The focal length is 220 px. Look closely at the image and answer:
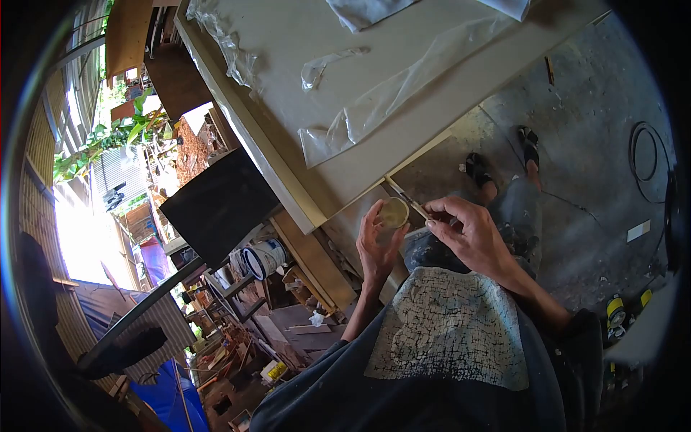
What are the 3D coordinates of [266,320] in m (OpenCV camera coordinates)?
(-1.034, 1.312, 2.521)

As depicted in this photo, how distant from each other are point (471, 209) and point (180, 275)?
1.166 metres

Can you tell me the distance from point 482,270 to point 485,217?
0.211 ft

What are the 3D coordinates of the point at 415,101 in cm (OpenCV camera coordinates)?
(4.2, -7.1, 11.4)

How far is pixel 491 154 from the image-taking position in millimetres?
951

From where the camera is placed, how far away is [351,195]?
0.175m

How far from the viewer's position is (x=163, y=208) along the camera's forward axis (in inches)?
32.78

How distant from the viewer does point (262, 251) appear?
1153 mm

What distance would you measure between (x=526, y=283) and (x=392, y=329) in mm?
186

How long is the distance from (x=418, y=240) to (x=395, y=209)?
17.7cm

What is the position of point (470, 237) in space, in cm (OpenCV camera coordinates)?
(15.0, 2.2, 23.6)

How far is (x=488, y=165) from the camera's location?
96.9cm

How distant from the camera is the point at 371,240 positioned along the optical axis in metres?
0.398

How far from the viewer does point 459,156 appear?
3.499 ft

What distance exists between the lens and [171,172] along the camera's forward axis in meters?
2.222

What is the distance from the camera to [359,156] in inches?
6.13
